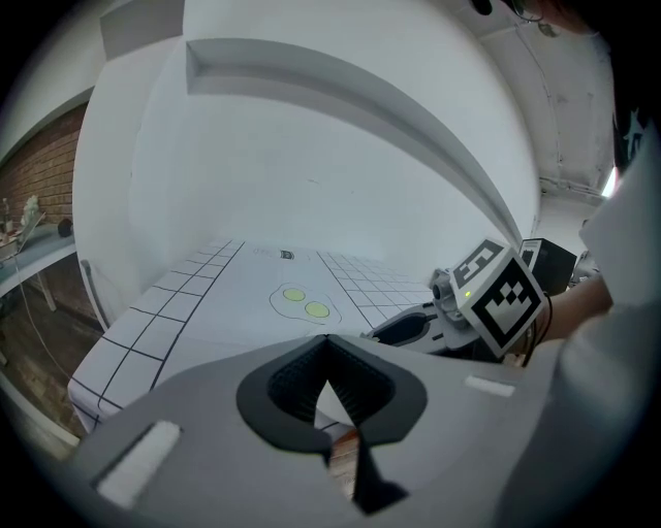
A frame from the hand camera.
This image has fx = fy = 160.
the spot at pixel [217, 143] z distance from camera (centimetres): 40.4
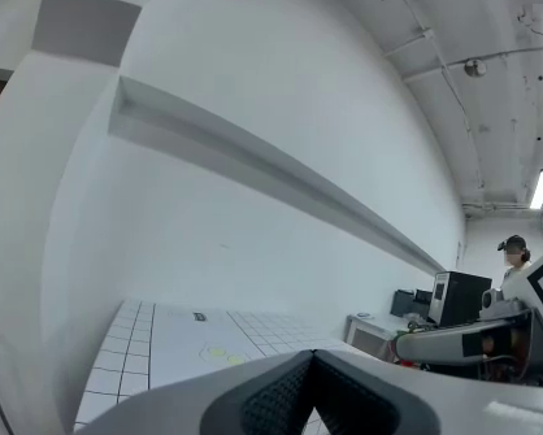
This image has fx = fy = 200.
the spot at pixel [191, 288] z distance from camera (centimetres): 76.5
